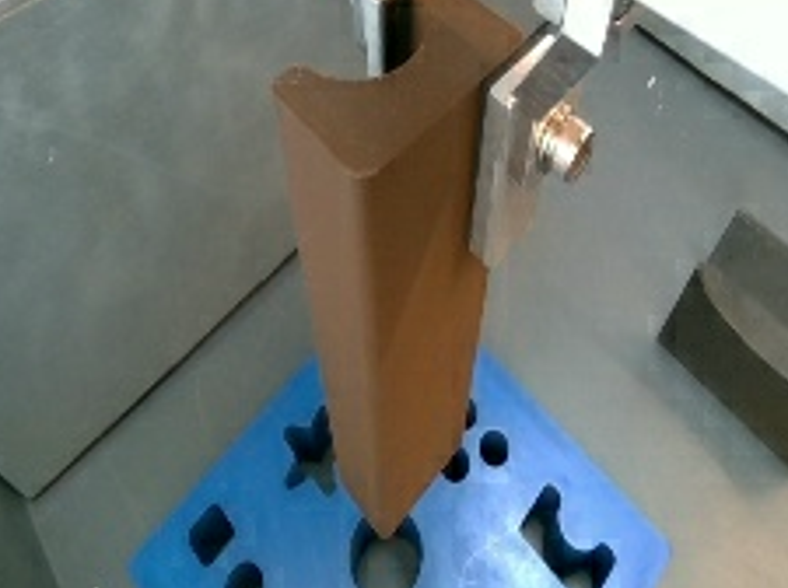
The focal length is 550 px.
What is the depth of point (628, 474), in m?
0.388
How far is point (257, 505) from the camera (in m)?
0.332
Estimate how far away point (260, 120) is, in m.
0.419
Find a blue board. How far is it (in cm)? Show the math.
Location: (534, 568)
Opposite edges: (148, 544), (663, 544)
Span in the image = 663 - 148 = 515 px
True span: about 30.4 cm
Distance = focal length * true span / span in the image = 550 * 30.4 / 515 = 32.5 cm
